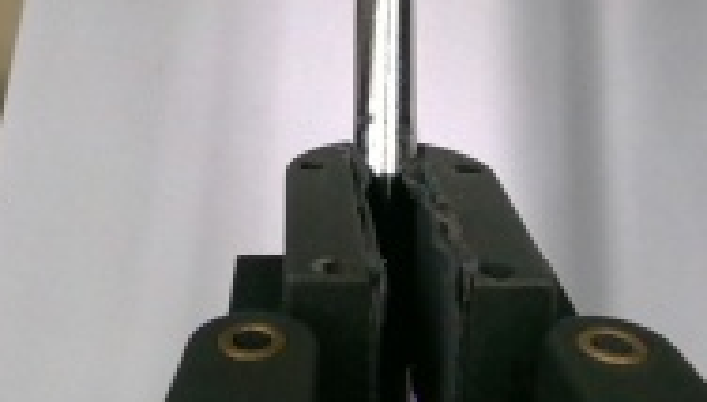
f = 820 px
**More than 100 millimetres between the camera and the spot at x=302, y=5? Reply YES or NO.**
YES

**Give me the range from the camera to the spot at x=88, y=197. Answer in mm. Digits only.**
217

**Okay, the spot at x=532, y=396 versus the spot at x=174, y=197: which one's closer to the camera?**
spot at x=532, y=396

**Camera-to-spot at x=141, y=140 range? Answer in mm. Digits only.**
221

**Give the depth of the spot at x=189, y=253 relative to the camera. Answer in mm. Digits only.**
210

**i need the depth for the spot at x=693, y=238
Answer in mm. Digits only.**
202

